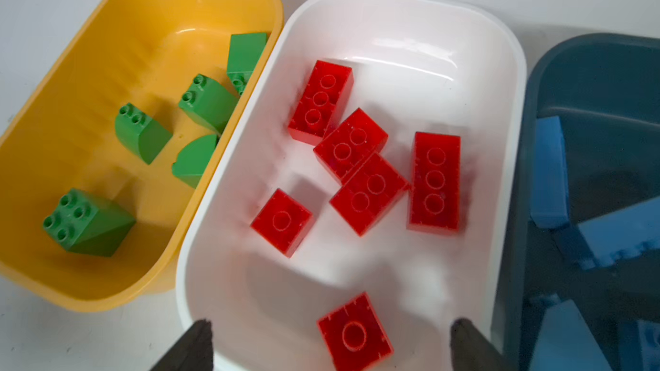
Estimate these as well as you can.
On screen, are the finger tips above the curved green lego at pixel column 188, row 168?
no
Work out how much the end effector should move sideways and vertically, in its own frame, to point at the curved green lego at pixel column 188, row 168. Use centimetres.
left by 10.3 cm, then down by 3.0 cm
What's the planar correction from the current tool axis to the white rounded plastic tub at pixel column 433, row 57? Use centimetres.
right by 8.6 cm, then up by 3.3 cm
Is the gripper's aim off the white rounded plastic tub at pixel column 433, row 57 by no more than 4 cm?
no
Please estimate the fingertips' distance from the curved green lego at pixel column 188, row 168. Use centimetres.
18.1 cm
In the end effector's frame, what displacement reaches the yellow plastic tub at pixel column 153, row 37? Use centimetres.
left by 17.0 cm, then up by 3.9 cm, then forward by 26.6 cm
